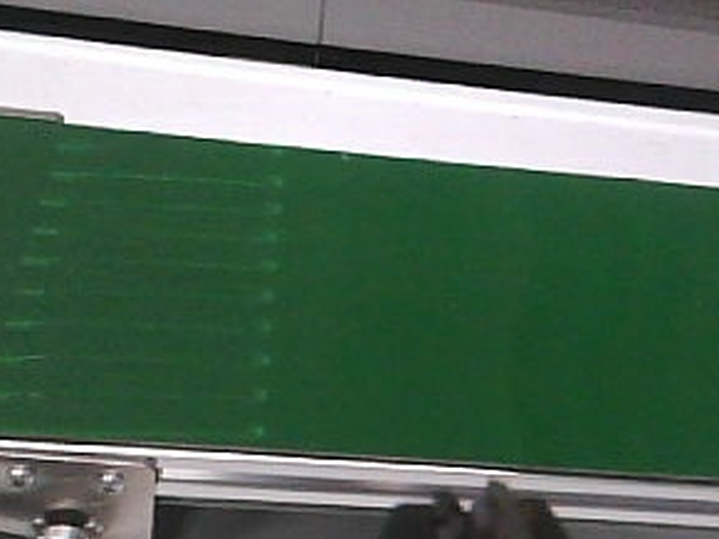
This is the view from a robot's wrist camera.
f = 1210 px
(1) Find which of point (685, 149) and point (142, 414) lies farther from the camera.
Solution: point (685, 149)
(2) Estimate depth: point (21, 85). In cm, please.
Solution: approx. 58.7 centimeters
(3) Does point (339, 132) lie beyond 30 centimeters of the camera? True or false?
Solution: true
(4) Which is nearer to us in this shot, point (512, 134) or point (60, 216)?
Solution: point (60, 216)
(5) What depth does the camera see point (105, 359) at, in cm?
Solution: approx. 37.5 centimeters
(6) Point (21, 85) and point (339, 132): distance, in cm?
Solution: approx. 14.9 centimeters
